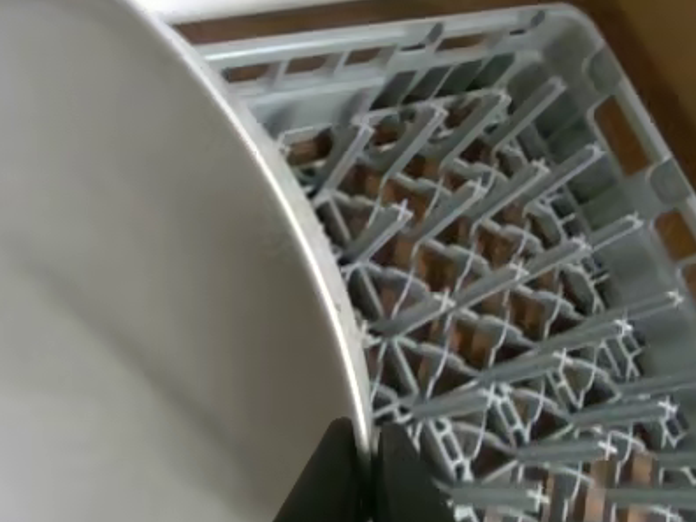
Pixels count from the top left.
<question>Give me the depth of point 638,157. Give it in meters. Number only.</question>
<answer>0.422</answer>
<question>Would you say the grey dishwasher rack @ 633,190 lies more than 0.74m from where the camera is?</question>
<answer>No</answer>
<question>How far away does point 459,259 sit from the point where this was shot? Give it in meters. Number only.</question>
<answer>0.400</answer>
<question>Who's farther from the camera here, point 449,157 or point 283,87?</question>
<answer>point 449,157</answer>
